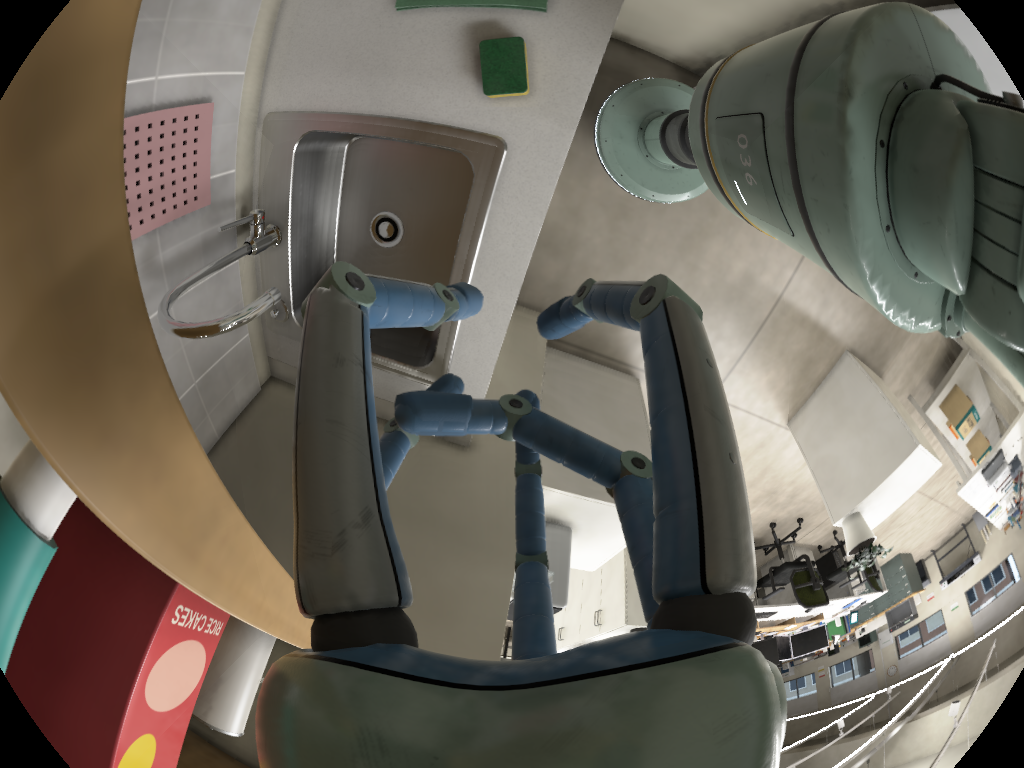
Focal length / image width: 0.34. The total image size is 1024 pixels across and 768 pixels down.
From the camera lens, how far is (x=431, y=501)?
75.4 cm

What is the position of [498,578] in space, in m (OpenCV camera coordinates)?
(-0.028, 0.405, 0.659)

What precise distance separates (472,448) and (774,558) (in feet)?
13.280

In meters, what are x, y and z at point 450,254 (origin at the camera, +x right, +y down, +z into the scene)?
(-0.141, -0.296, 0.763)

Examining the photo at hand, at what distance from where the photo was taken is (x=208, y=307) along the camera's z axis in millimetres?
527

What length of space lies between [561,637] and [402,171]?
3.526 metres

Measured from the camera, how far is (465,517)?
2.456 ft

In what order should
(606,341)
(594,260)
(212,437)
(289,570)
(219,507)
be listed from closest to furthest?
(219,507) → (289,570) → (212,437) → (594,260) → (606,341)

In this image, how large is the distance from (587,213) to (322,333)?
4.700 feet

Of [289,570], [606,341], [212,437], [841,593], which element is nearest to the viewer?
[289,570]

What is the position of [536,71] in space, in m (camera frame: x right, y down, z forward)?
(0.036, -0.466, 0.379)

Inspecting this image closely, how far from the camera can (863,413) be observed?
1.164 metres

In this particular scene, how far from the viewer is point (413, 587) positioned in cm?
59.3

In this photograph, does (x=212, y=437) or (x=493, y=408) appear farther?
(x=212, y=437)

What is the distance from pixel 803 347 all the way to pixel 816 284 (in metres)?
0.367

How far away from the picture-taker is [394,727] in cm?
2.0

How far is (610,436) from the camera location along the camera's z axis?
1334 millimetres

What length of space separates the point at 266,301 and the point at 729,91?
2.113ft

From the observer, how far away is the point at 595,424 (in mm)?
1362

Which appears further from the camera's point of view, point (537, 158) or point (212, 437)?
point (212, 437)

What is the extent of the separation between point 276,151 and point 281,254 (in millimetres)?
229

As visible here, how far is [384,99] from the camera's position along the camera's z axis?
0.422 m
